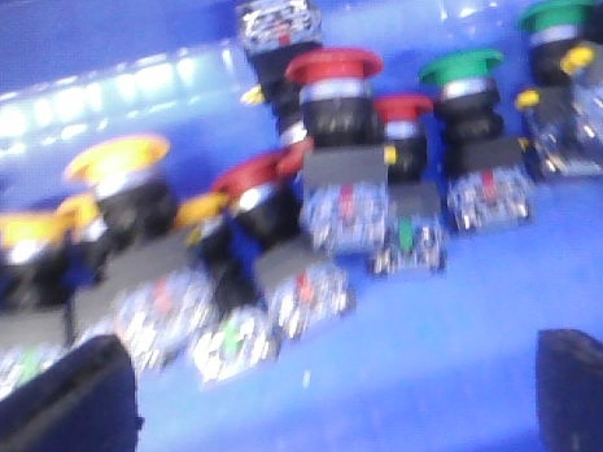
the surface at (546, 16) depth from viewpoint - 272 millimeters.
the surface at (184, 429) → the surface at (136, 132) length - 137 millimeters.
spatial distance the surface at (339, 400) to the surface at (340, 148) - 115 millimeters.
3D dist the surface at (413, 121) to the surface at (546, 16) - 73 millimeters.
